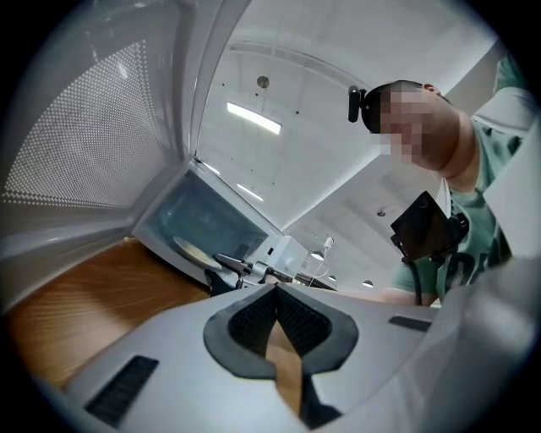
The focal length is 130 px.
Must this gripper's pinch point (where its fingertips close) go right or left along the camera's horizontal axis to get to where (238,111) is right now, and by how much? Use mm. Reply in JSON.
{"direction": "left", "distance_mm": 664}

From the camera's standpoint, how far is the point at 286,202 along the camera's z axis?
18.898ft

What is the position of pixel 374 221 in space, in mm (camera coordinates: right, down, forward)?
(3315, 43, 3549)

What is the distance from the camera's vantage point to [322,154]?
2.854 metres

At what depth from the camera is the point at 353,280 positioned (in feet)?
20.833

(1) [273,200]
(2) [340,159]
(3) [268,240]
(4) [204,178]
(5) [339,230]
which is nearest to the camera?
(4) [204,178]

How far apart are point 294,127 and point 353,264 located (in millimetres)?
7527

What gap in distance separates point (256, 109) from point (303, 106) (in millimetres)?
1253

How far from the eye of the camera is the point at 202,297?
0.254 m

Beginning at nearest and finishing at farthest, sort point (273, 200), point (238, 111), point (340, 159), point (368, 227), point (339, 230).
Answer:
point (238, 111), point (340, 159), point (368, 227), point (339, 230), point (273, 200)

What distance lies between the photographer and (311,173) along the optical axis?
3.606 metres

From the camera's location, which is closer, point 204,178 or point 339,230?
point 204,178

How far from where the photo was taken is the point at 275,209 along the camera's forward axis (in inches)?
246.79

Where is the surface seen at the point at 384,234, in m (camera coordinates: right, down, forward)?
(3.924, 0.497, 3.697)

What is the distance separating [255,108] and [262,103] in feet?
0.894

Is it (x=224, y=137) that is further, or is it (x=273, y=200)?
(x=273, y=200)

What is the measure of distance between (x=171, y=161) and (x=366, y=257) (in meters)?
7.483

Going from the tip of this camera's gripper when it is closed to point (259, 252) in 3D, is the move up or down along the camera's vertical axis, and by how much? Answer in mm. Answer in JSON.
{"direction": "down", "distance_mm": 39}

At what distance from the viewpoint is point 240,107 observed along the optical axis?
1878 mm

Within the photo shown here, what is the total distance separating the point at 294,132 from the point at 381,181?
7.795 ft

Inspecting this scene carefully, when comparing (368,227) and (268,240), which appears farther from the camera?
(368,227)

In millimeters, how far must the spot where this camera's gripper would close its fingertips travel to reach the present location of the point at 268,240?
264

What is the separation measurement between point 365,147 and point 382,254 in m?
4.886

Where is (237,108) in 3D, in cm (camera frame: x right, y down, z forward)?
(-68.4, -212.2, 192.1)

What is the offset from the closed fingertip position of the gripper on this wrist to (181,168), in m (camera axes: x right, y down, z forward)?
(-0.212, -0.169, 0.128)

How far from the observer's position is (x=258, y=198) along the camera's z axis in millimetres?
5175

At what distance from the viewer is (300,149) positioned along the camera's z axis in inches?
121.41
